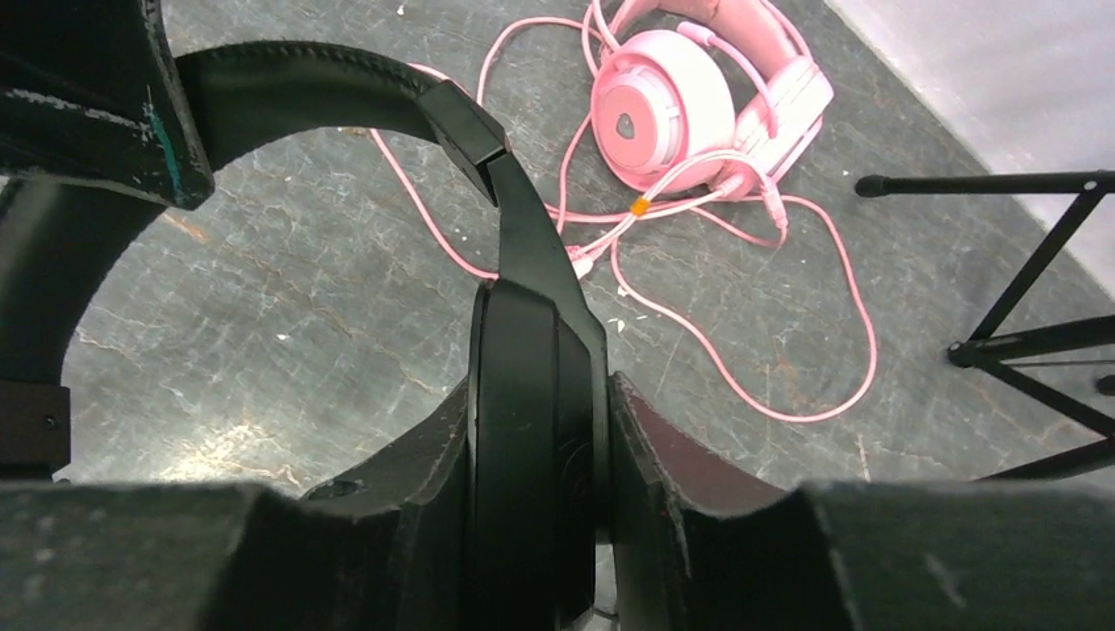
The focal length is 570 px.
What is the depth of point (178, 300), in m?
0.344
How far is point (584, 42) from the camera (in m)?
0.422
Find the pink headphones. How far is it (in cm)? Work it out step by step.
Position in the image: (663, 112)
Endpoints: (592, 100), (830, 100)
Apparent size = 830 - 592 = 238 px
True size ~ 15.2 cm
Distance from the camera = focal length * true size / apparent size = 570 * 15.2 / 238 = 36.4 cm
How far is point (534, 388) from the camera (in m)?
0.108
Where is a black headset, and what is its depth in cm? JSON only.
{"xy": [268, 88], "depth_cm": 15.3}
